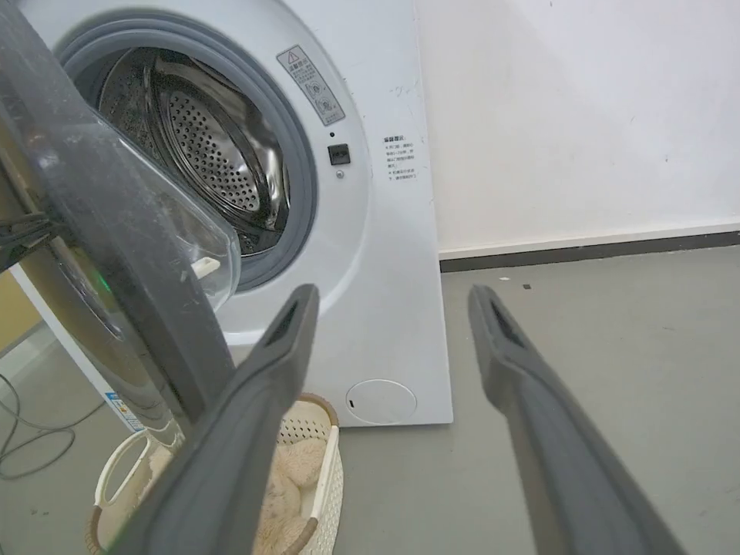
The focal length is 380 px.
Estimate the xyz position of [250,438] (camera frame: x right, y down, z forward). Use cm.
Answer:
(-2.2, 3.0, 7.1)

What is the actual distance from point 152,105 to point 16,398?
83.3 cm

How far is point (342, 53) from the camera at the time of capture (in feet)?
1.182

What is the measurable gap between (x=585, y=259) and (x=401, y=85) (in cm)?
86.5

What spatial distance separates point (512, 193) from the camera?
925mm

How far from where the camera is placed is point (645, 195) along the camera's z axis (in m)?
0.885

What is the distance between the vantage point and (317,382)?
23.73 inches

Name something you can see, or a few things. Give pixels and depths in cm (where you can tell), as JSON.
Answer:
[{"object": "washing machine", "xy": [371, 254], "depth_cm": 47.4}, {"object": "cream basket", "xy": [322, 462]}]

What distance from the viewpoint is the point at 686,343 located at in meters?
0.714

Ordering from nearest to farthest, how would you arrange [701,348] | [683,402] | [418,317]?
[418,317] < [683,402] < [701,348]

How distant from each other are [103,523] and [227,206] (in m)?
0.649

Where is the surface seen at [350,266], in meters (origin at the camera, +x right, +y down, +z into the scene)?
(-0.026, -0.014, 0.503)

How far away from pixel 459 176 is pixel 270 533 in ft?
2.640

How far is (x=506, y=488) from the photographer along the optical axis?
21.94 inches

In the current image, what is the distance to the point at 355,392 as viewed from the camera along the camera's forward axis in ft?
2.005

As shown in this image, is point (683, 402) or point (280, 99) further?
point (683, 402)

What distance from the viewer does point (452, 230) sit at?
997 millimetres

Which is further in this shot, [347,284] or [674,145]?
[674,145]
